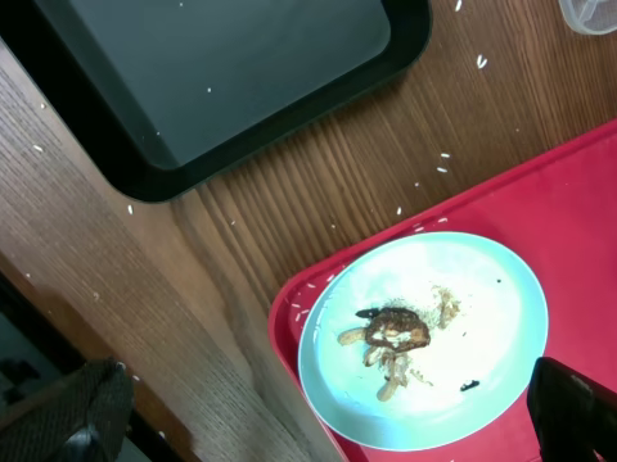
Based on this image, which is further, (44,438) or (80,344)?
(80,344)

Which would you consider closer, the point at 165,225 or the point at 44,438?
the point at 44,438

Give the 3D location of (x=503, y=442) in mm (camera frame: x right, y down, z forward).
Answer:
(173, 187, 357)

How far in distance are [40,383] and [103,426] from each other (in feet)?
0.774

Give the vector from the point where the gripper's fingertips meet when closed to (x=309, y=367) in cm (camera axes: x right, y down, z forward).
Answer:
(-0.3, 6.4, 20.5)

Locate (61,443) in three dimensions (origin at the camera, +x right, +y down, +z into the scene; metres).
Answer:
(-0.044, 0.038, 0.076)

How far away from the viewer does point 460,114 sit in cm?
26.4

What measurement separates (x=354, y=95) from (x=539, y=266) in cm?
19.5

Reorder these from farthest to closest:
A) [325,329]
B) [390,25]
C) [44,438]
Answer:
1. [325,329]
2. [390,25]
3. [44,438]

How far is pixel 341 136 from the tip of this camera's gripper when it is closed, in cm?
19.3

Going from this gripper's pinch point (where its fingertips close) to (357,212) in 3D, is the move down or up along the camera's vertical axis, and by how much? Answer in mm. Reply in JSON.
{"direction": "up", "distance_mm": 47}

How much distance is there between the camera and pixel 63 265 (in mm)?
278

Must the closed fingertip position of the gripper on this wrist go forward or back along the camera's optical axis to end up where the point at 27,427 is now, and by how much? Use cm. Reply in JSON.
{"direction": "back", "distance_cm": 2.7}

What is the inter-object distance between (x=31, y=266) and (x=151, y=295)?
7.6 cm

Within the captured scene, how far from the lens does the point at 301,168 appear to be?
0.269m

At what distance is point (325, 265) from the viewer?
28.3 cm

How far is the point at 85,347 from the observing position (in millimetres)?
299

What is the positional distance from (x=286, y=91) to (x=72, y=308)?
20.3cm

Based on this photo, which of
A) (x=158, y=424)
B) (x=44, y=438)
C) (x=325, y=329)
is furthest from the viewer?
(x=158, y=424)

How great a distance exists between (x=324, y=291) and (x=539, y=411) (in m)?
0.195

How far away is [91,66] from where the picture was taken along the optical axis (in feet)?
0.785

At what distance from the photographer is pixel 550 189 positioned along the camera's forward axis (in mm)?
284

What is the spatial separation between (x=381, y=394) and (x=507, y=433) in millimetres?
132

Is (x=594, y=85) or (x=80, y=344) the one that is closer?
(x=594, y=85)

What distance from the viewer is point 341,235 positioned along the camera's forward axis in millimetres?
285

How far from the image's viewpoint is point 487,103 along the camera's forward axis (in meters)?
0.263

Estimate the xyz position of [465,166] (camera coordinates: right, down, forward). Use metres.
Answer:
(0.106, -0.044, 0.276)
